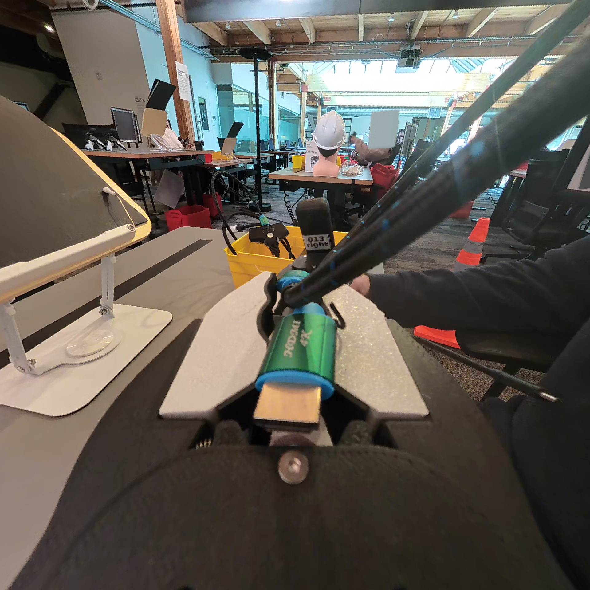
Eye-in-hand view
Depth ordering question: the surface at <464, 416> in front of the surface at <234, 185> relative to the camera? Return JSON.
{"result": true}

Depth ordering question: the surface at <62, 501> in front of the surface at <256, 13> relative to the camera? Return JSON.
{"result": true}

Depth ordering question: the surface at <48, 143> in front of the surface at <202, 197> relative to the camera? Return JSON.
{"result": true}

Looking at this photo, what's the depth of the surface at <44, 190>? I need it in m. Return JSON.
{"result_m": 0.336}

Work out how far the surface at <464, 416> is from the surface at <62, 501>. I need it in m. Return JSON.
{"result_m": 0.088}

